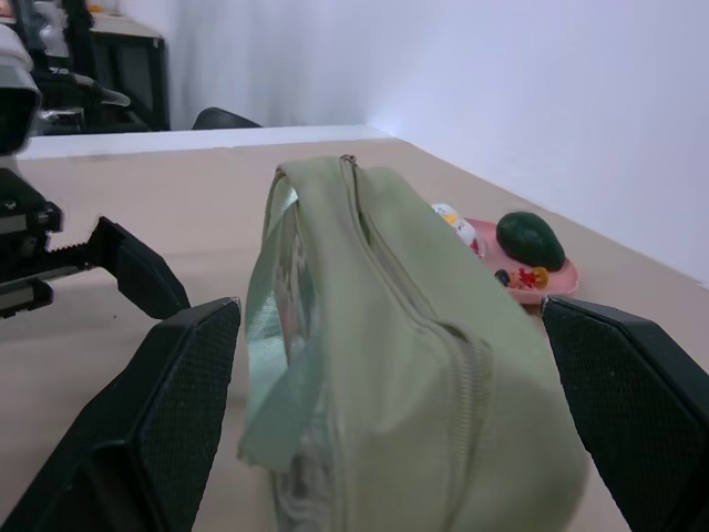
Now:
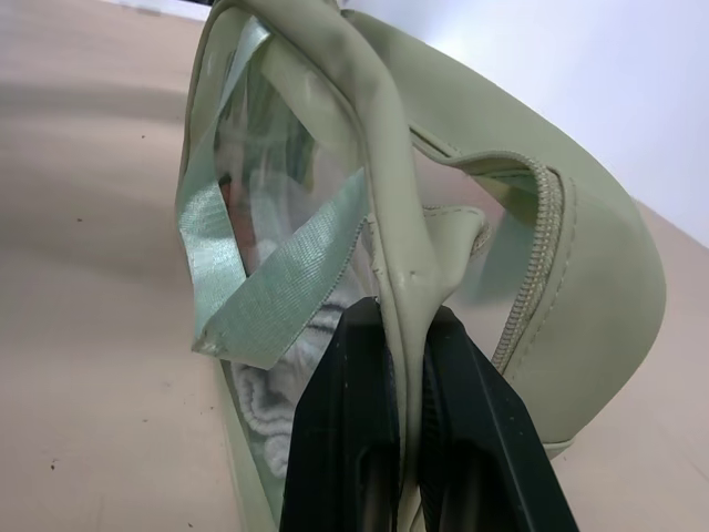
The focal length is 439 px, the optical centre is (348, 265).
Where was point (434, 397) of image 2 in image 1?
on the gripper
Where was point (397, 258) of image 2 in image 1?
moved
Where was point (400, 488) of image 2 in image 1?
on the gripper
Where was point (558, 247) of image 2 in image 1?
moved
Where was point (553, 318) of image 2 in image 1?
moved
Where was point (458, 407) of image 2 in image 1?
on the gripper
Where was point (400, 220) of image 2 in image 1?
moved
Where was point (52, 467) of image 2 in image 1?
out of view
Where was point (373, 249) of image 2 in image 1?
moved
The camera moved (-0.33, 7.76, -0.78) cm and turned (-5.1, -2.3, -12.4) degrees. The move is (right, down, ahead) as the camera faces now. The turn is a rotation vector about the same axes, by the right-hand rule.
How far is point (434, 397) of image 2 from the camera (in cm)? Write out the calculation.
Match in image 1: it moves with the camera, so can't triangulate
Depth ≈ 6.3 cm
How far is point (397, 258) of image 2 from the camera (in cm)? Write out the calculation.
Match in image 1: it moved, so can't triangulate
Depth ≈ 7.6 cm
